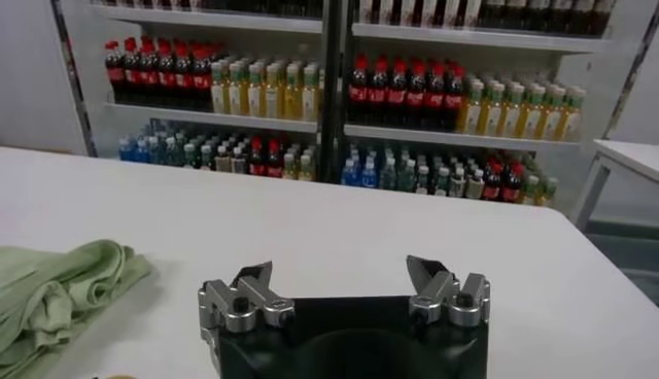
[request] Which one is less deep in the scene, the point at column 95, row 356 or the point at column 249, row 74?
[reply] the point at column 95, row 356
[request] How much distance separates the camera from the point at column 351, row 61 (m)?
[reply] 1.24 m
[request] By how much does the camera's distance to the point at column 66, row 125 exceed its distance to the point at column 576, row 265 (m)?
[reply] 1.66 m
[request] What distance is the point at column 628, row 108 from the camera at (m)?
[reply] 1.68 m
